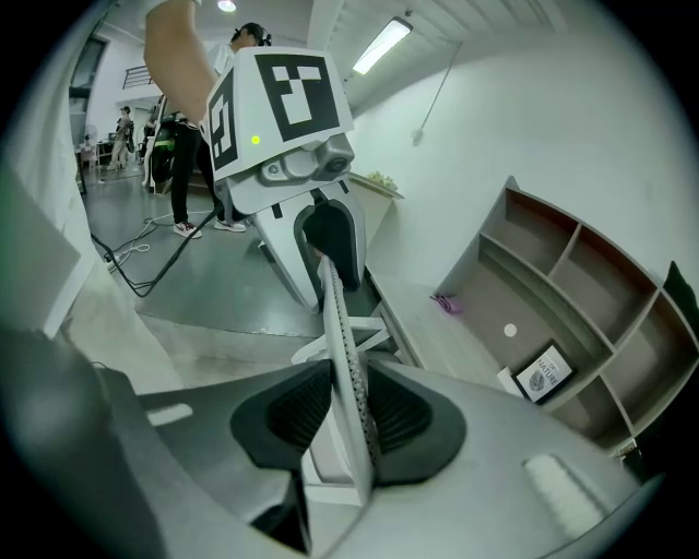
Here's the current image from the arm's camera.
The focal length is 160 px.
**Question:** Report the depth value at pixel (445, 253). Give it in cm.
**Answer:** 80.8 centimetres from the camera.

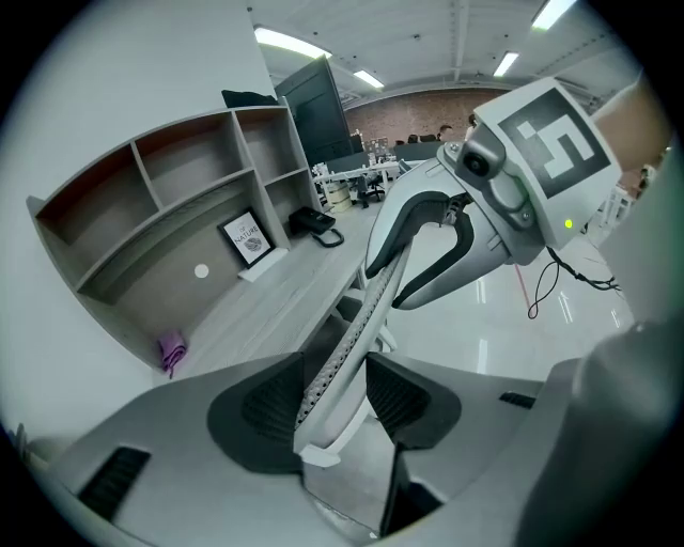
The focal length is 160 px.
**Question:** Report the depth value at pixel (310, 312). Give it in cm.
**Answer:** 37.2 centimetres from the camera.

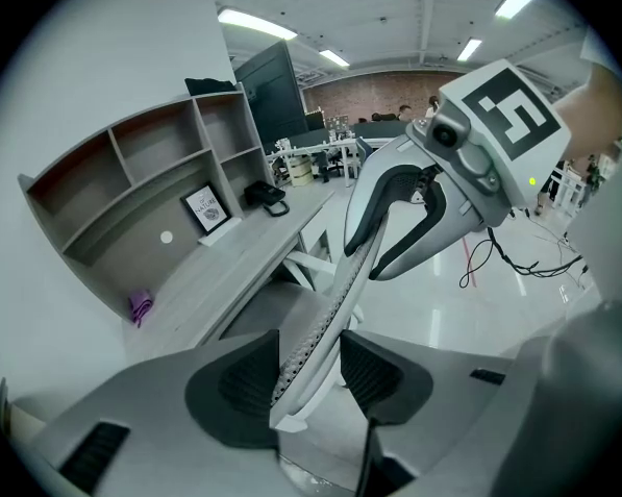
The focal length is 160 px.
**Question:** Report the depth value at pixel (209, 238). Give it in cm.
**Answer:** 63.7 centimetres from the camera.

